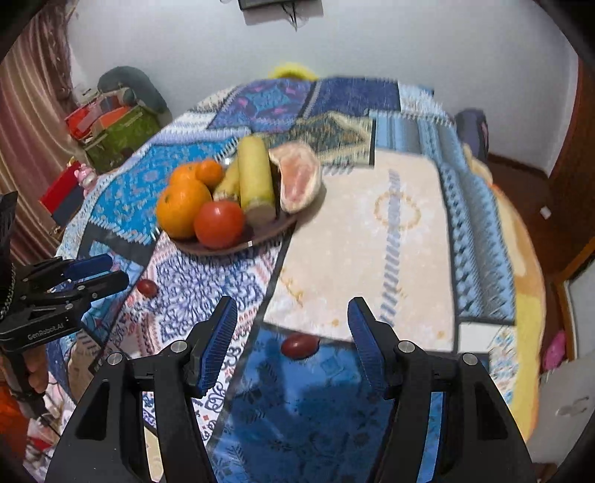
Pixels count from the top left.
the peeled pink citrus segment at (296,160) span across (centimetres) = 4.3
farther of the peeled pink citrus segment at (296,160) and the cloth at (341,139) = cloth
